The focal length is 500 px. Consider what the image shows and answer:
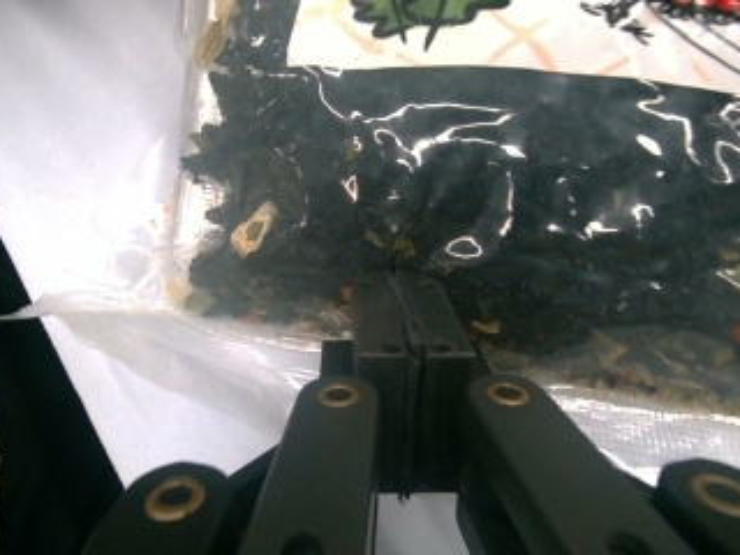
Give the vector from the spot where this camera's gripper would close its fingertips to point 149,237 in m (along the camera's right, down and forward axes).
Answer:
(-0.063, -0.017, 0.020)

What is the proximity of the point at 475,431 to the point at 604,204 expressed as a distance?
0.056m

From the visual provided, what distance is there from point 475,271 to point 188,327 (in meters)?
0.065

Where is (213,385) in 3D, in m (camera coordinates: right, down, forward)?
(-0.036, 0.025, 0.114)

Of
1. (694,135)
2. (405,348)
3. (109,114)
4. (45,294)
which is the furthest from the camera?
(109,114)

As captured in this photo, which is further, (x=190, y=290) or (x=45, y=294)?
(x=45, y=294)

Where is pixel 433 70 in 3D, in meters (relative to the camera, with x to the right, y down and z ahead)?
(0.013, -0.042, 0.103)

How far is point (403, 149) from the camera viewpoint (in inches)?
4.00

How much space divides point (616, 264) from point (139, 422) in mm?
104

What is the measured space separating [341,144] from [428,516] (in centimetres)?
7.2

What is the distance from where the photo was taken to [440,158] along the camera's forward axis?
100mm

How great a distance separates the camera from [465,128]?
3.97 inches

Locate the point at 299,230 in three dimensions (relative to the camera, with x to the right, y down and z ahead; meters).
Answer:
(-0.014, -0.010, 0.101)

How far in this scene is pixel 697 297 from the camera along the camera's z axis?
94mm

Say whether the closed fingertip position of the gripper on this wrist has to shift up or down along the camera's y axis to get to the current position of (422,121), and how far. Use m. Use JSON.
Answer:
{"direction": "up", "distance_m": 0.038}

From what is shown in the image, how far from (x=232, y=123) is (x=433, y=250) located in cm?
5.4

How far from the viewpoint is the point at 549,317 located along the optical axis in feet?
0.318

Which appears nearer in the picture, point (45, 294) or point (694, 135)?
point (694, 135)

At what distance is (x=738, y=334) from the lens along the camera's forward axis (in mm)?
93

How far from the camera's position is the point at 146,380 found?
4.49 inches

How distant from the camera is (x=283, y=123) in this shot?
108mm

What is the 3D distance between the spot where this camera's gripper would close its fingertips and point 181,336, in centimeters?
5.0

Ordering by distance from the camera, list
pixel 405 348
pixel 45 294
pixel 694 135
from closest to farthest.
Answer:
pixel 405 348
pixel 694 135
pixel 45 294

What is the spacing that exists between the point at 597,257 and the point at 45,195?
0.145m

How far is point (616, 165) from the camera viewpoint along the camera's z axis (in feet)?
0.322

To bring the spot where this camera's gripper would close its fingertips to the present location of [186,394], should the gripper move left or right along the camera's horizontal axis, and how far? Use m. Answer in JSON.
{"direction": "left", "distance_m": 0.046}

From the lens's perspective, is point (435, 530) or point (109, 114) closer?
point (435, 530)
